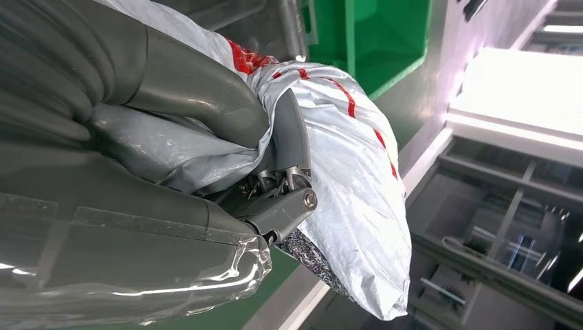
Estimate the camera's range to point (x=313, y=38).

Approx. 51.2 centimeters

What's the distance from my viewpoint to point (x=370, y=15)?

Approx. 77.9 centimeters

For this image, determine the depth of point (x=371, y=37).

Approx. 80.0 centimeters

What's the camera depth reading for point (x=379, y=80)?

Approx. 68.3 centimeters

Point (x=313, y=38) from point (x=370, y=15), distance?

Approx. 35.8 centimeters

Depth reading at point (x=382, y=70)?

Approx. 71.8 centimeters

Are the camera and point (x=399, y=32) separated by more than 100 centimeters? Answer yes or no.

No

